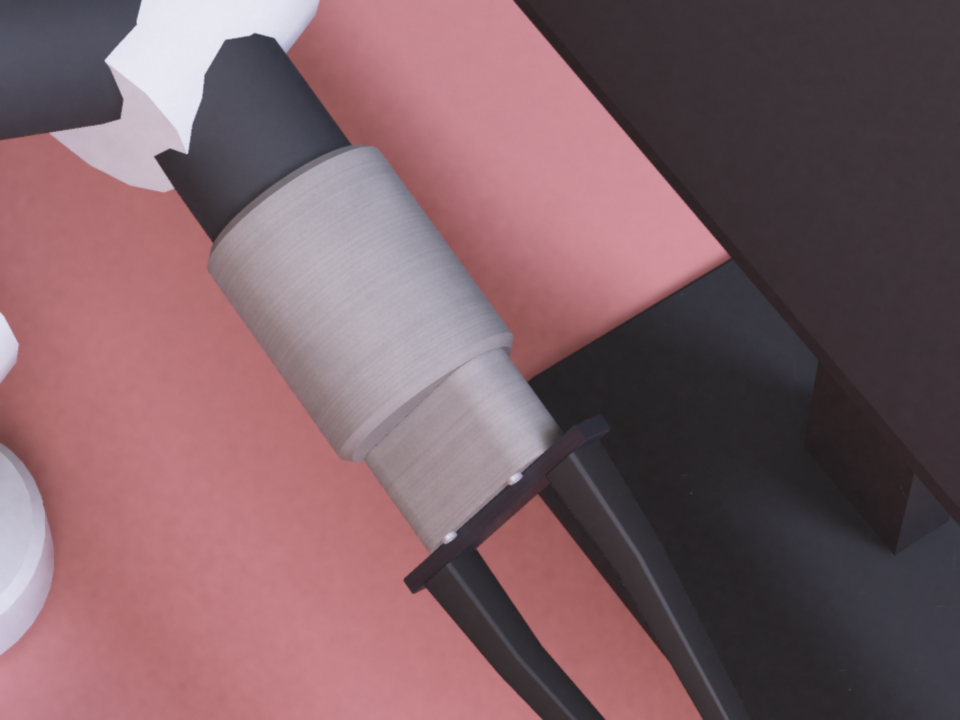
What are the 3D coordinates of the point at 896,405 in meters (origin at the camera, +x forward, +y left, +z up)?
(1.087, -0.139, -0.015)

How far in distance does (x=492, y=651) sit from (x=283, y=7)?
212 mm

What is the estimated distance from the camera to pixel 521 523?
47.48 inches

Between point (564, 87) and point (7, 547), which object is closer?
point (7, 547)

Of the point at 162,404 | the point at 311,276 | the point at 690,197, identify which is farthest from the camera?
the point at 162,404

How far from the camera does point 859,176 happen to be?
40.10 inches

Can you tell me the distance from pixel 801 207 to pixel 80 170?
34.1 centimetres

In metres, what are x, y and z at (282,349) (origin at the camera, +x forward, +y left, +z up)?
(0.990, 0.060, 0.003)

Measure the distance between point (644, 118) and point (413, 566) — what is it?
18.8cm

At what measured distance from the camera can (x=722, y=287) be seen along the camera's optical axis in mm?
1245

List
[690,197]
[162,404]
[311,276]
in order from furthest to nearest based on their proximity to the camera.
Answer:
[162,404], [690,197], [311,276]

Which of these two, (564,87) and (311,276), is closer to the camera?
(311,276)

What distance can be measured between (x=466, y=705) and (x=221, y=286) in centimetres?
23.3

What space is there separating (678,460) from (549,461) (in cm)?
24.1

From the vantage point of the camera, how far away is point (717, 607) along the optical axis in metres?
1.18

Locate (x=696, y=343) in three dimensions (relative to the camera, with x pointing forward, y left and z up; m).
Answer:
(1.232, -0.082, 0.006)

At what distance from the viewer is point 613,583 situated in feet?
3.89

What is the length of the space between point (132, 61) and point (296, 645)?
280 millimetres

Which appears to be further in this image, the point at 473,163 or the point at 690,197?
the point at 473,163

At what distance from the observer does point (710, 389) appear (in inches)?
48.12

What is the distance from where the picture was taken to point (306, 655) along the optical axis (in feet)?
3.87

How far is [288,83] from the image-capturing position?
100.6cm

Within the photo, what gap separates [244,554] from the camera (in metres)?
1.20
